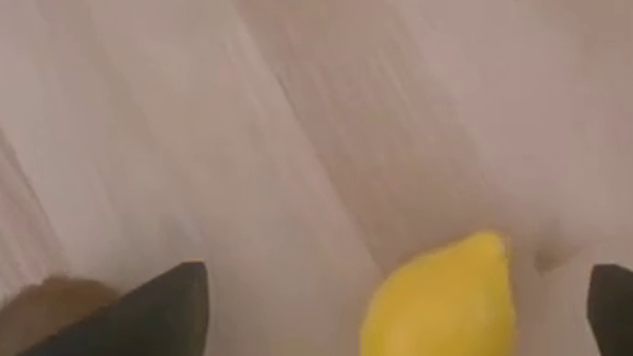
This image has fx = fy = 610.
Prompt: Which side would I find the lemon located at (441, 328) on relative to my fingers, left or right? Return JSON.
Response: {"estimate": "right"}

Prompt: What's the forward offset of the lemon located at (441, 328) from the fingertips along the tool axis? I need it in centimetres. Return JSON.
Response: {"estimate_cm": 5}

